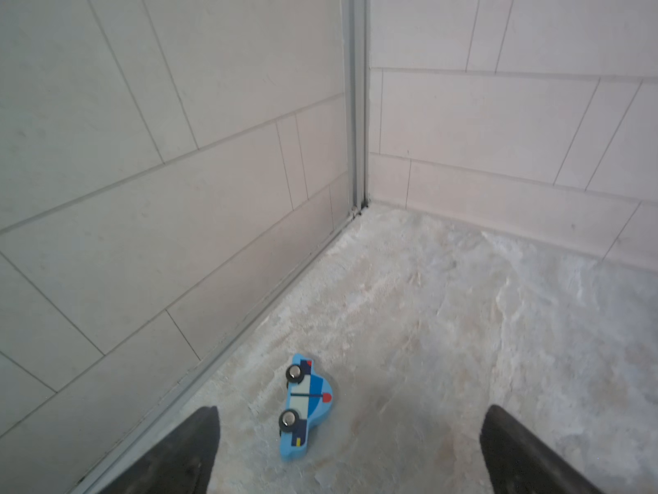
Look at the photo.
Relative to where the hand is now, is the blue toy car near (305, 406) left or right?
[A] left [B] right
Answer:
[A] left
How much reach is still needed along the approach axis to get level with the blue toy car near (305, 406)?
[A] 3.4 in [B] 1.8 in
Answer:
[A] 3.4 in
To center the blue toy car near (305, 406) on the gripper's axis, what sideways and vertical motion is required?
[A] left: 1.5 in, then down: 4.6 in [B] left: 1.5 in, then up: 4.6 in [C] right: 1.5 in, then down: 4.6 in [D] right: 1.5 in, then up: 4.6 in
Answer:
[A] left: 1.5 in, then down: 4.6 in
